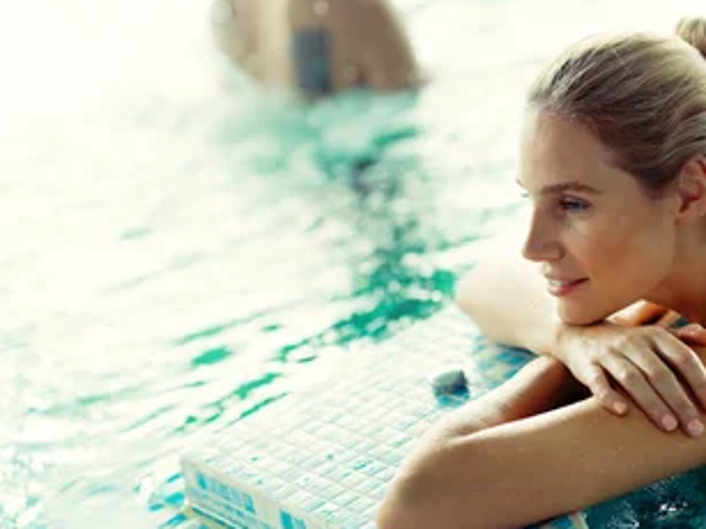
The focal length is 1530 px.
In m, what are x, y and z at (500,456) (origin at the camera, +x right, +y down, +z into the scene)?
(0.25, 0.33, 2.63)

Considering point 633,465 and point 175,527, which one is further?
point 175,527

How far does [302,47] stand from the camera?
6147 millimetres

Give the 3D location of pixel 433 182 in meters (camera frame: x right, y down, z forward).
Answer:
(0.30, -0.30, 5.69)

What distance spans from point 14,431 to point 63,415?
0.14 meters

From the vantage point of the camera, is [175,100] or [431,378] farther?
[175,100]

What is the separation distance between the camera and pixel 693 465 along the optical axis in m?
2.67

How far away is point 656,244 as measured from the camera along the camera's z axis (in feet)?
9.20

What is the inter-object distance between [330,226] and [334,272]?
0.47 metres

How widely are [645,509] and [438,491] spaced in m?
0.47

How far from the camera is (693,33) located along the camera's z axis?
3.00 metres

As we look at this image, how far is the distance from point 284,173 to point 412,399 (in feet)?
8.90

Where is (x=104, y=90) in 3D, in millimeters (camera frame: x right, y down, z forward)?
(-1321, -925, 8181)

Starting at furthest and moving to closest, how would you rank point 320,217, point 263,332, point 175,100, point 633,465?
1. point 175,100
2. point 320,217
3. point 263,332
4. point 633,465

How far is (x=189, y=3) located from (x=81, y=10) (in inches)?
35.6

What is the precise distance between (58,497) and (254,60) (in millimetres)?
2914

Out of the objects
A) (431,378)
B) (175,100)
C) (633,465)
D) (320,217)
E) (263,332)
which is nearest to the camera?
(633,465)

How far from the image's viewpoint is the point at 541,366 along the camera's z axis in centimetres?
305

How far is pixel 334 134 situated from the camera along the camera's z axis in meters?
6.19

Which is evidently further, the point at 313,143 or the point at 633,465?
the point at 313,143

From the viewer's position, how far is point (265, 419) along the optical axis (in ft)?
11.6

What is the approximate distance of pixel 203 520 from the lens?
3522 millimetres

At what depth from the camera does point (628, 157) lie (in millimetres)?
2692
